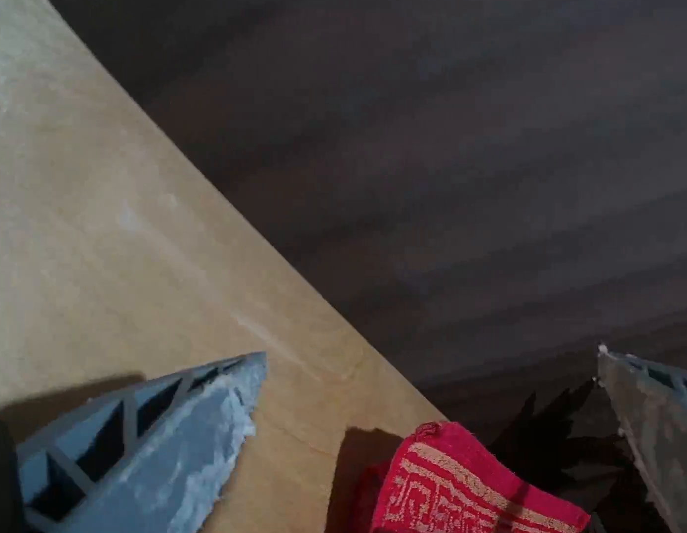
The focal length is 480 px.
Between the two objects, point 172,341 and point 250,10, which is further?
point 250,10

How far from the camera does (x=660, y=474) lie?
0.081 m

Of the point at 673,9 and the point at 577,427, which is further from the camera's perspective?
the point at 577,427

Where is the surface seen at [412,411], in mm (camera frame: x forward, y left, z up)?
(332, -45, -100)

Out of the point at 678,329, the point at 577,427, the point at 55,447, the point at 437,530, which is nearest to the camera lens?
the point at 55,447

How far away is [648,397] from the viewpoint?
0.083 meters

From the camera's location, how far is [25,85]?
157 mm

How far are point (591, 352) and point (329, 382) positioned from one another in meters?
1.104

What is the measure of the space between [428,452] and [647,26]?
66.9cm

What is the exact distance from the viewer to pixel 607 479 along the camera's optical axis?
1076mm

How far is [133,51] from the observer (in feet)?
2.512

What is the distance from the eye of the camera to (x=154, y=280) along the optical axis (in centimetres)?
18.7

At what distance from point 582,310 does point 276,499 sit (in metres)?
1.010

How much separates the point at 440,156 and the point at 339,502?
0.669 m

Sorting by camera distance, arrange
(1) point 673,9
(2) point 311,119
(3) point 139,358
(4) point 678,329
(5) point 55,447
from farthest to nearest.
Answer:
(4) point 678,329 → (2) point 311,119 → (1) point 673,9 → (3) point 139,358 → (5) point 55,447

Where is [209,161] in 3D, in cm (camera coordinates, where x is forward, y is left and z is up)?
(90.4, 24.9, 18.8)

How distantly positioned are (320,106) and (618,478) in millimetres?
1075

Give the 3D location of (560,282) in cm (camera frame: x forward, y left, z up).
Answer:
(98.3, -46.3, -4.0)

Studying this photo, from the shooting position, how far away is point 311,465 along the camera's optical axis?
0.232 meters

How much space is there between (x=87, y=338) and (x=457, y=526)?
0.765ft

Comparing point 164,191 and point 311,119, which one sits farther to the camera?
point 311,119

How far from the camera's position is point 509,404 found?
1375mm

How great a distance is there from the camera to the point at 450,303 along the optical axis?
1081 mm
